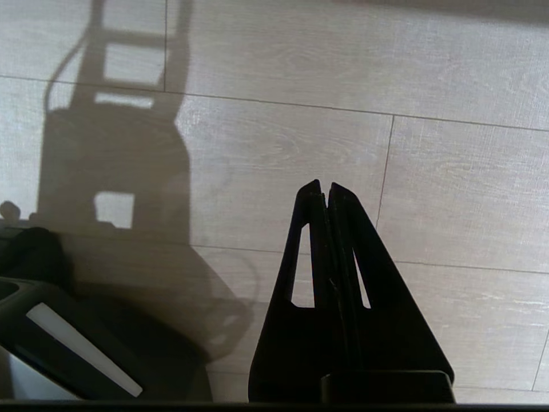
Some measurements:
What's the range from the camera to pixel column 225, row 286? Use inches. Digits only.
20.3

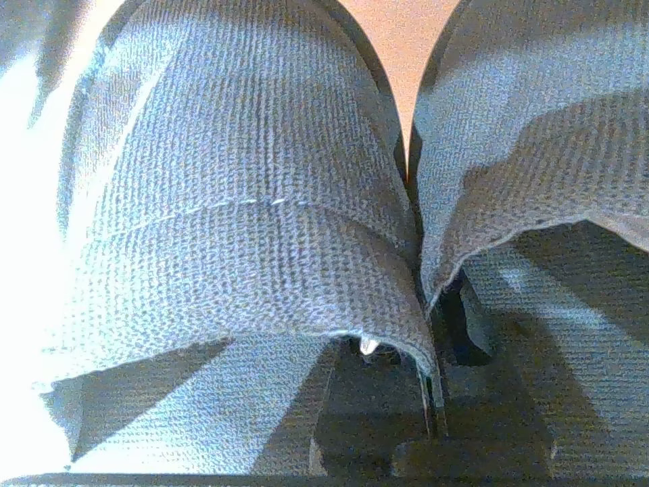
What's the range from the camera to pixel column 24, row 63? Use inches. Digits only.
10.5

